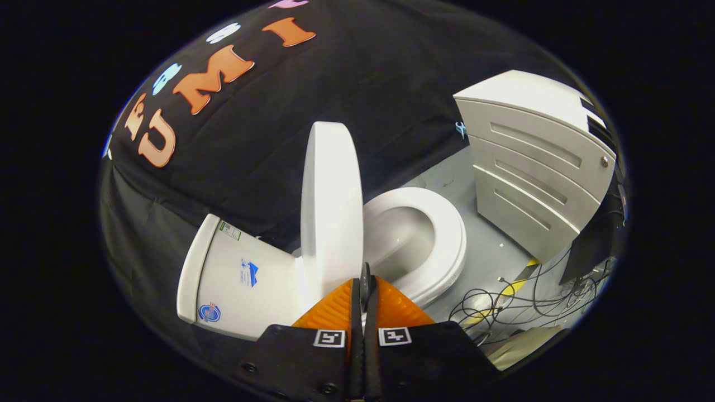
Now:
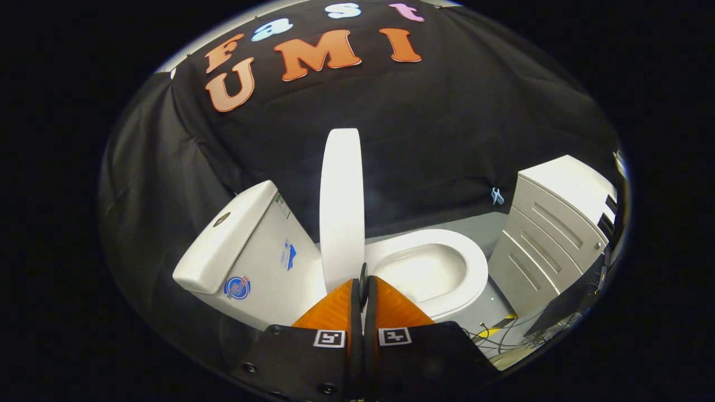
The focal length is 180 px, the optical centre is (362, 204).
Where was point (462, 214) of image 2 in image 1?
[438, 157]
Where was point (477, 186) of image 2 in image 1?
[439, 126]
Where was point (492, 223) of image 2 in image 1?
[473, 162]
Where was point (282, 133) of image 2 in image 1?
[220, 158]
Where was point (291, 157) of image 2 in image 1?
[240, 174]
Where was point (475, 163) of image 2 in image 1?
[423, 108]
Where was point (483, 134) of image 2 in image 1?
[416, 76]
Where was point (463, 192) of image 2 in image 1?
[426, 140]
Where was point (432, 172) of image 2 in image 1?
[380, 132]
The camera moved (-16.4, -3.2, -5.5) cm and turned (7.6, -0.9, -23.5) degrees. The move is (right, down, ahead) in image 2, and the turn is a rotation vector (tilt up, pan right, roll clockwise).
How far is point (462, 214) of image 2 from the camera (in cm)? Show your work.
Match in image 1: (438, 157)
Lens distortion: too large to triangulate
Depth by eye ≈ 129.1 cm
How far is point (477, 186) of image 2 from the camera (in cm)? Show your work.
Match in image 1: (439, 126)
Lens distortion: too large to triangulate
Depth by eye ≈ 112.6 cm
